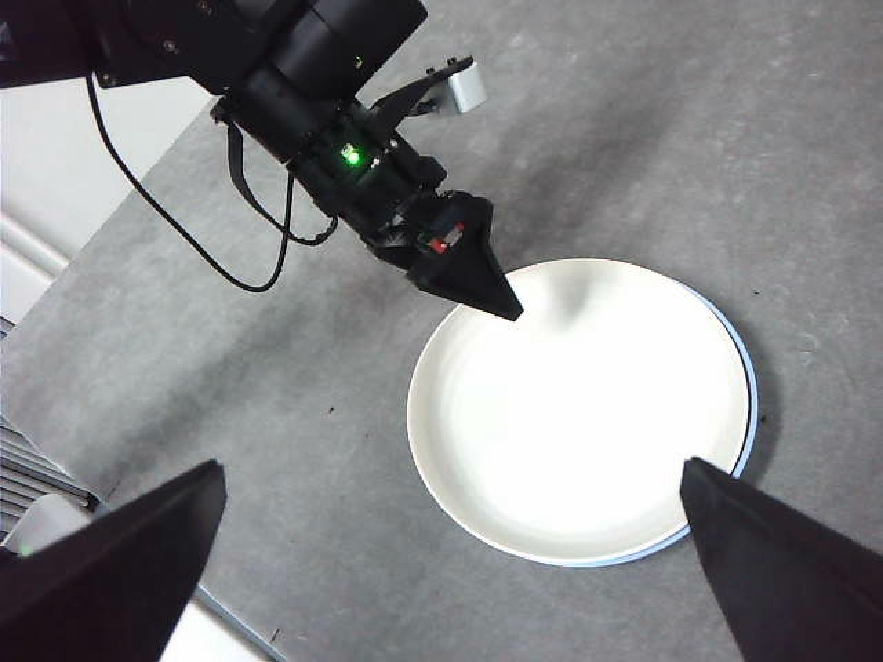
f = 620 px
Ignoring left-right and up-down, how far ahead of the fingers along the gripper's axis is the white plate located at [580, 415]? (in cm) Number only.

24.5

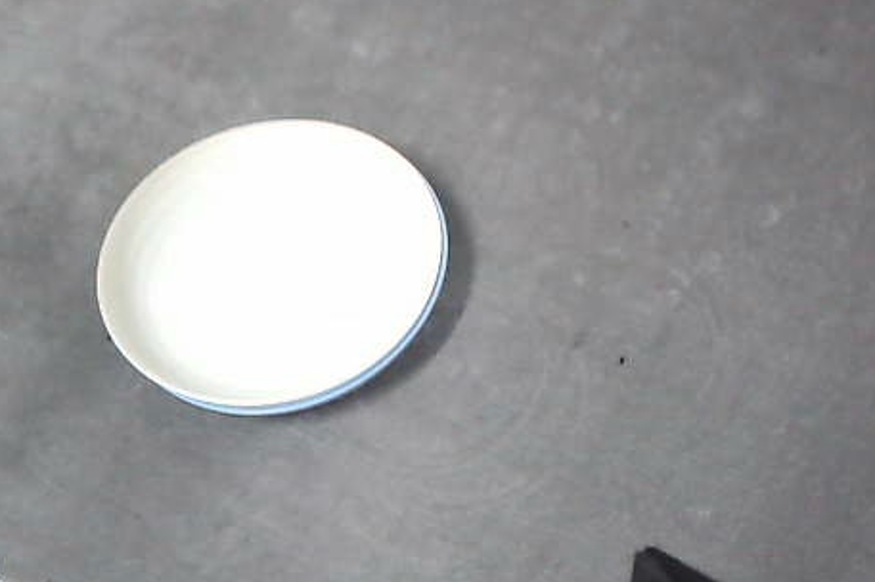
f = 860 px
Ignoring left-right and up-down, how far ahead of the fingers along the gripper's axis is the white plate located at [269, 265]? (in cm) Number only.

40.5

